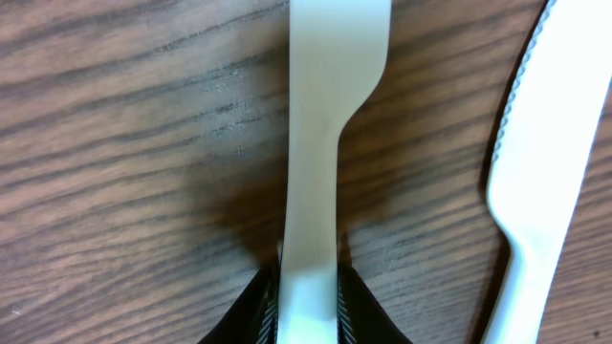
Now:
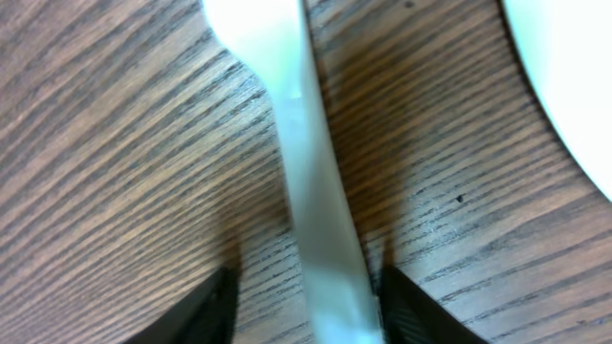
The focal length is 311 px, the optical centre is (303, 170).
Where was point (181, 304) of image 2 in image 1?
on the gripper
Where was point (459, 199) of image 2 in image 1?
[597, 333]
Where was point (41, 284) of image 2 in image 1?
out of view
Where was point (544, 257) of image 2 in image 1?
out of view
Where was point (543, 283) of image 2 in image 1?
out of view
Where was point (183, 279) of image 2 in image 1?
out of view
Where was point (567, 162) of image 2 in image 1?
out of view
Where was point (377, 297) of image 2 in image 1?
on the gripper
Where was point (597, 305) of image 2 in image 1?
out of view
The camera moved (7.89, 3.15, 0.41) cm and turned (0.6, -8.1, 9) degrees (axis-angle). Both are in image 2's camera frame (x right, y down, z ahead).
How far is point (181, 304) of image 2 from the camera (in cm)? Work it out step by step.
Match in image 1: it moves with the camera, so can't triangulate
Depth ≈ 6.8 cm
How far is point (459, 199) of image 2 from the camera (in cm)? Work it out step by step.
Match in image 1: (597, 333)
Lens distortion: small
Without the rotation = (597, 333) rotated by (-0.6, 8.1, -9) degrees = (724, 305)
Parallax in x = 724 - 459 = 265 px
Pixels from centre = 724 - 303 = 421 px
Depth = (focal length · move right - pixels from centre · move ahead) / parallax = (311 · 7.89 - 421 · 0.41) / 265 = (2453.79 - 172.61) / 265 = 2281.18 / 265 = 8.6 cm
